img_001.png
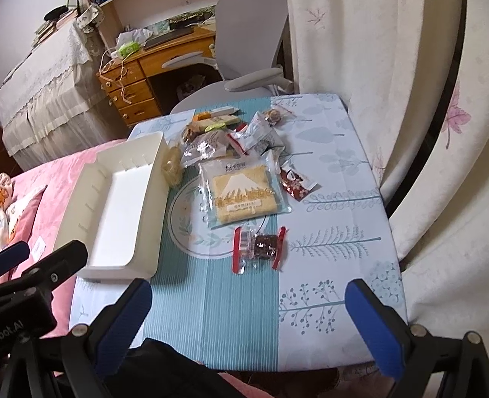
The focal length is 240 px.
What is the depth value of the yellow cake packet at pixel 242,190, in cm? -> Approximately 42.4 cm
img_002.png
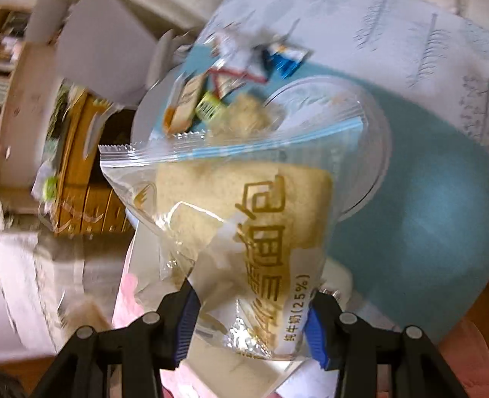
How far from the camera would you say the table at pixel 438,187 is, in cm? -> Approximately 18.8 cm
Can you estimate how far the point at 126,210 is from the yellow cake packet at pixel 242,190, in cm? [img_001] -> Approximately 28.2 cm
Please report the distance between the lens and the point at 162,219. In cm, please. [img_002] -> Approximately 10.5 cm
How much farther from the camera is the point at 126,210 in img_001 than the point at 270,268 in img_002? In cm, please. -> 41.7 cm
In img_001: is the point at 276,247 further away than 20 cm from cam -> Yes
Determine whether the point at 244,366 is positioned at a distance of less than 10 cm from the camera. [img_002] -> No
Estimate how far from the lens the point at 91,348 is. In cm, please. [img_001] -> Approximately 5.6 cm
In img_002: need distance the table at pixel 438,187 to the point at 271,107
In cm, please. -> Approximately 24.3 cm
